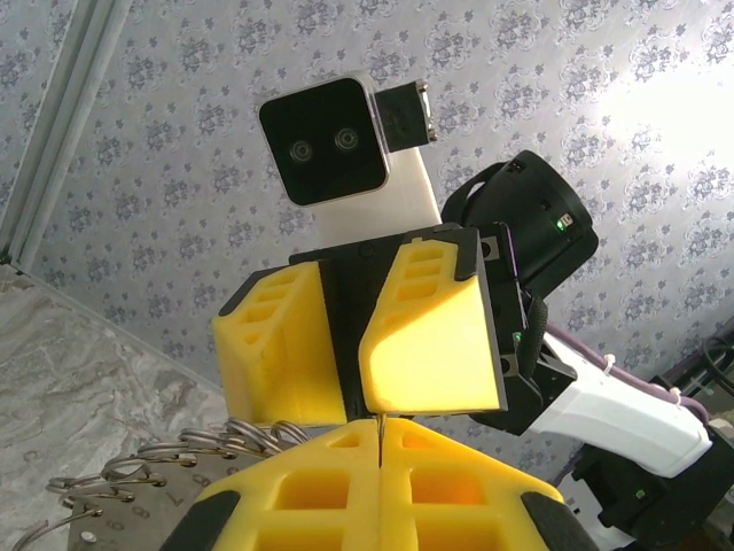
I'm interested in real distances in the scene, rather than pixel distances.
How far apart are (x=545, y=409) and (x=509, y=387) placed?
0.055 meters

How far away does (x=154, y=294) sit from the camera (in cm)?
76.2

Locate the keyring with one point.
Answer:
(381, 426)

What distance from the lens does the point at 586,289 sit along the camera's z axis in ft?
2.275

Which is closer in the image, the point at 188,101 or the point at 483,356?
the point at 483,356

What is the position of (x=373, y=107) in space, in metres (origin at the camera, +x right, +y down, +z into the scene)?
(0.000, -0.060, 0.160)

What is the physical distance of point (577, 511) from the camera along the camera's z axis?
1.404ft

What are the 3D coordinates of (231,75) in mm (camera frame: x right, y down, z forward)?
(-200, -284, 633)

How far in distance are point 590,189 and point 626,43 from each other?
190 mm

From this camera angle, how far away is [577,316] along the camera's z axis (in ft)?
2.326

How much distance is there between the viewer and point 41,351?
1.984 feet

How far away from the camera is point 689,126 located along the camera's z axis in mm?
600

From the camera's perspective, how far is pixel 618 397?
32.5 centimetres

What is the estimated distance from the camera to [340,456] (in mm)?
74

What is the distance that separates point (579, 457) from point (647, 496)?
0.070 m

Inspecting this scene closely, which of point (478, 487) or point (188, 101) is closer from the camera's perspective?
point (478, 487)

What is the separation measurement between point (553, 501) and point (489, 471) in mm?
10
